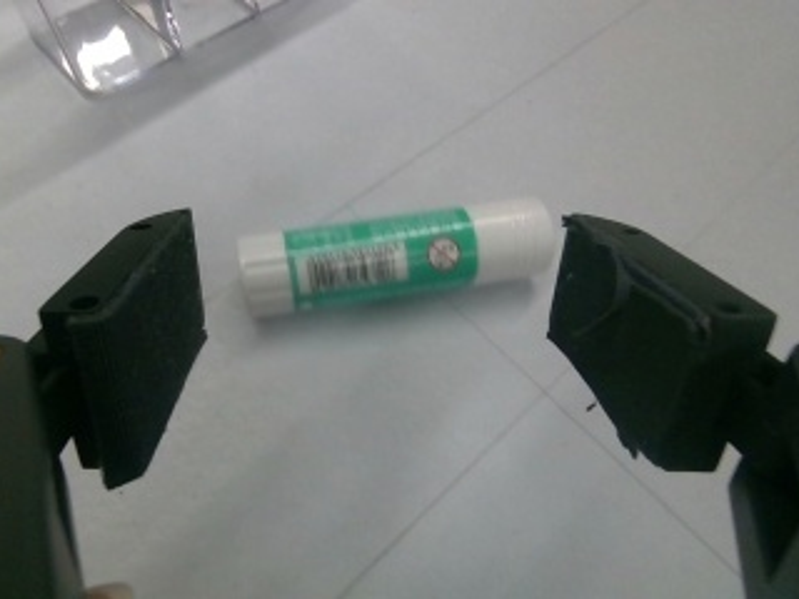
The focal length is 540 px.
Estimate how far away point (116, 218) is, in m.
0.191
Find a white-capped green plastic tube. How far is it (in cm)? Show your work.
Location: (450, 248)
Opposite edges: (244, 277), (553, 235)
Size in the image = sqrt((553 - 244)^2 + (277 - 235)^2) = 312 px
Actual size ≈ 9.5 cm
Depth = focal length * actual size / size in the image = 540 * 9.5 / 312 = 16.4 cm
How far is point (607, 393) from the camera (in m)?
0.093
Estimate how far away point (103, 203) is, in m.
0.194
